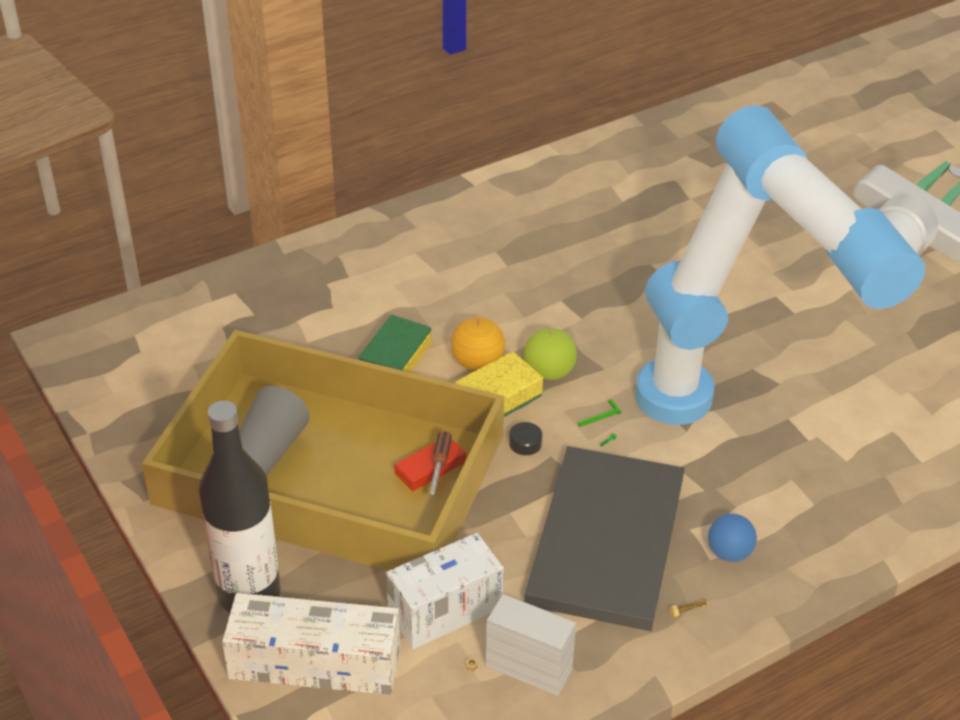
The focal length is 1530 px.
If I'm looking through this camera, how far away is the bolt at (687, 607)? In meters, please.
Answer:
1.80
What is the range offset of the sponge at (507, 381) behind the box at (312, 643)? In meters, please.
Answer:
0.36
Does the camera see the cup at (272, 425) from a shorter distance than point (206, 702)? (yes/no)
Answer:
yes
Seen from the camera, which is farther off, point (417, 352) or point (851, 172)?
Answer:
point (851, 172)
Where along the depth axis is point (779, 41), counting from the camera? In meters, please.
Answer:
4.08
